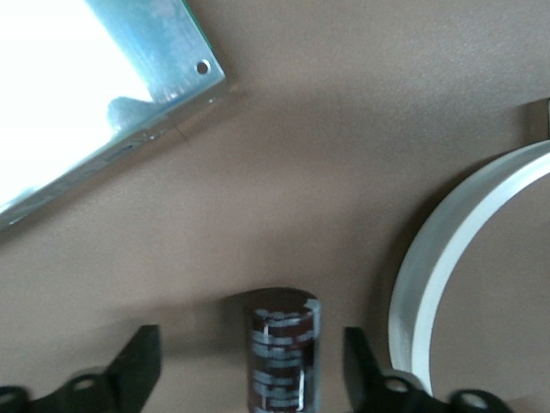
Question: How far is the surface at (421, 49) away from the surface at (388, 326)?
Answer: 119 millimeters

Question: Depth reading at the surface at (127, 141)?
Answer: 119 millimeters

Question: How far apart are the surface at (520, 30) and the surface at (402, 172) in real space, point to point?
Answer: 76 millimeters

Question: Roughly how far is the surface at (127, 141) from the surface at (248, 206) in the actual scene?
Answer: 56 millimeters

